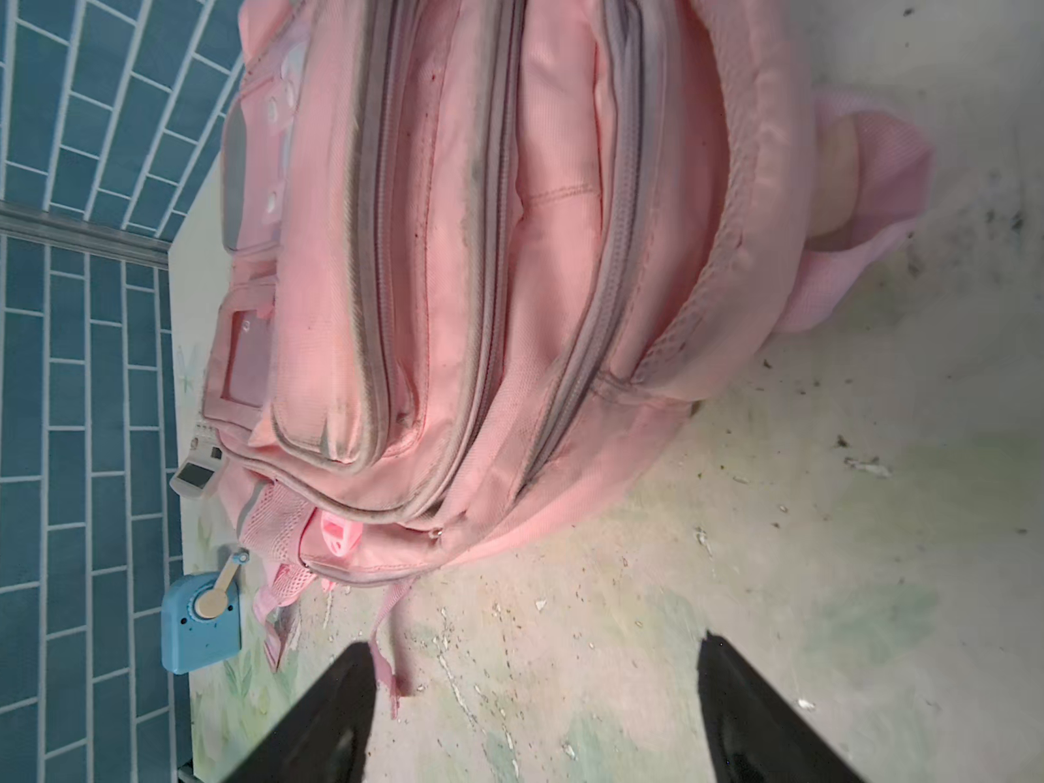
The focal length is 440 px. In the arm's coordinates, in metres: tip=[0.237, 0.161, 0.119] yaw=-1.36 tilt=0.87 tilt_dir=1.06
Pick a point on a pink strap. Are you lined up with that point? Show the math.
Pink strap: pixel (894, 151)
Where the gripper would land, going straight down: (703, 560)
Error right in the picture: about 0.064 m
Error up in the picture: about 0.130 m
Picture right, in the arm's axes = (cos(yaw), sin(yaw)) = (cos(-1.36), sin(-1.36)) = (0.209, -0.978)
Picture up, in the arm's axes = (-sin(yaw), cos(yaw)) = (0.978, 0.209)
Move = error right * picture right + error up * picture up = 0.064 * (0.209, -0.978) + 0.130 * (0.978, 0.209) = (0.141, -0.035) m
Goal = tip + move = (0.237, 0.161) + (0.141, -0.035) = (0.378, 0.126) m
Distance to move = sqrt(0.141^2 + (-0.035)^2) = 0.145 m
Lined up (within 0.02 m)? 0.145 >= 0.02, so no
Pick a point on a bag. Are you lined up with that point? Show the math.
Bag: pixel (521, 191)
Where the gripper would land, going straight down: (703, 560)
Error right in the picture: about -0.029 m
Error up in the picture: about 0.120 m
Picture right, in the arm's axes = (cos(yaw), sin(yaw)) = (cos(-1.36), sin(-1.36)) = (0.209, -0.978)
Picture up, in the arm's axes = (-sin(yaw), cos(yaw)) = (0.978, 0.209)
Move = error right * picture right + error up * picture up = -0.029 * (0.209, -0.978) + 0.120 * (0.978, 0.209) = (0.111, 0.053) m
Goal = tip + move = (0.237, 0.161) + (0.111, 0.053) = (0.348, 0.214) m
Distance to move = sqrt(0.111^2 + 0.053^2) = 0.123 m
Lined up (within 0.02 m)? 0.123 >= 0.02, so no
